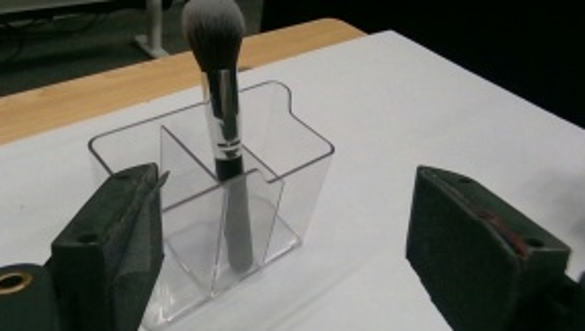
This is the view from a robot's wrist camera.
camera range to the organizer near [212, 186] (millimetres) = 220
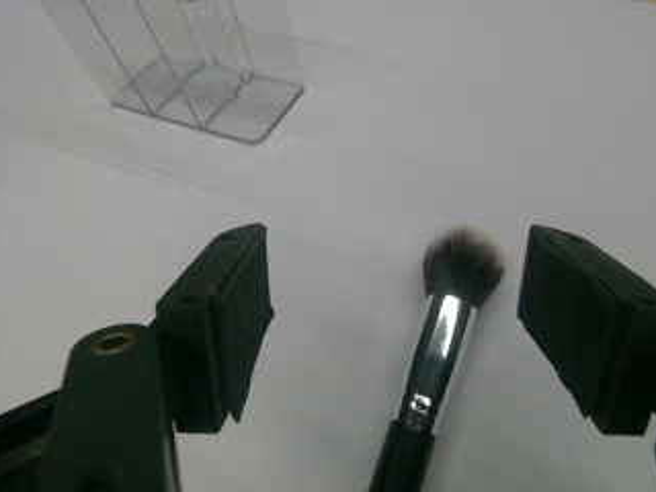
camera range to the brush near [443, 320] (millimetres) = 166
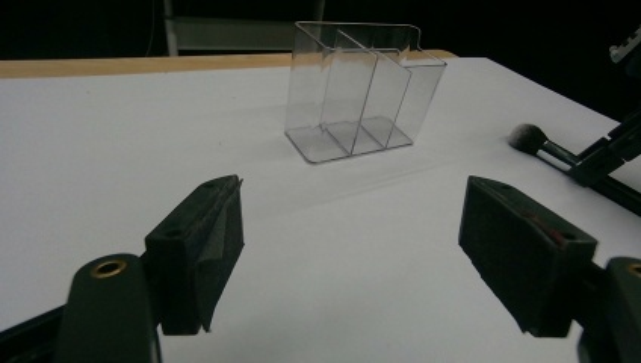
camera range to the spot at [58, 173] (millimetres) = 232
